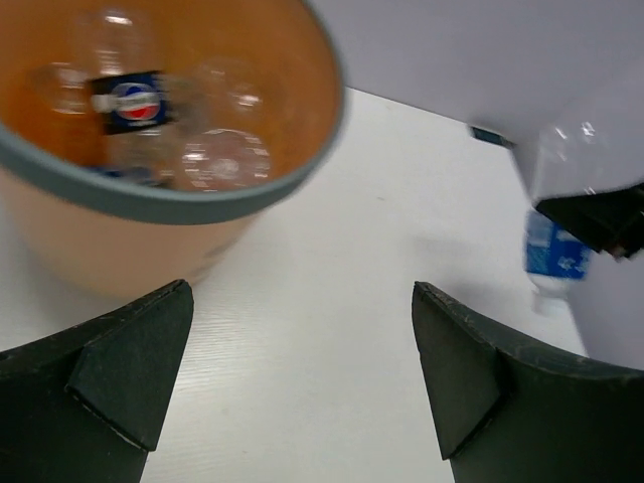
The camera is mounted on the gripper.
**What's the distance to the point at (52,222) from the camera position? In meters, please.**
Maybe 0.234 meters.

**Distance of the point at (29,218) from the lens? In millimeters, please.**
Depth: 247 millimeters.

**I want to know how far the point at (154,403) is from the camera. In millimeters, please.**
Estimated at 115 millimeters.

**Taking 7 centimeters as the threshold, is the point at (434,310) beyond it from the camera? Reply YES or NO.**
YES

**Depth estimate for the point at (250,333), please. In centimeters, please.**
It's 43.5 centimeters away.

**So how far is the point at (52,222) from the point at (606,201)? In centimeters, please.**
Close to 46.1 centimeters.

